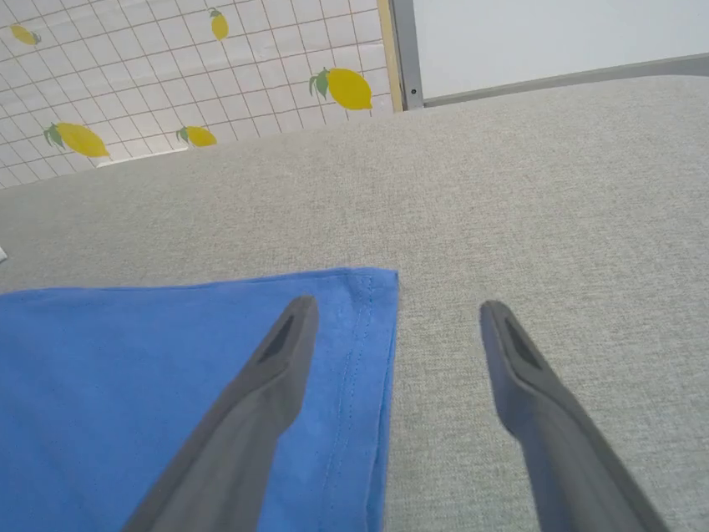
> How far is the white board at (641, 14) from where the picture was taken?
Roughly 0.805 m.
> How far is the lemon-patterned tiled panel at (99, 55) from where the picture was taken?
Roughly 0.736 m.
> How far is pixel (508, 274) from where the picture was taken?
Roughly 0.196 m.
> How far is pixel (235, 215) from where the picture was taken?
Roughly 0.269 m.
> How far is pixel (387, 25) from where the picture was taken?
Roughly 0.688 m.
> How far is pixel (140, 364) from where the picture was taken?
Roughly 0.198 m.
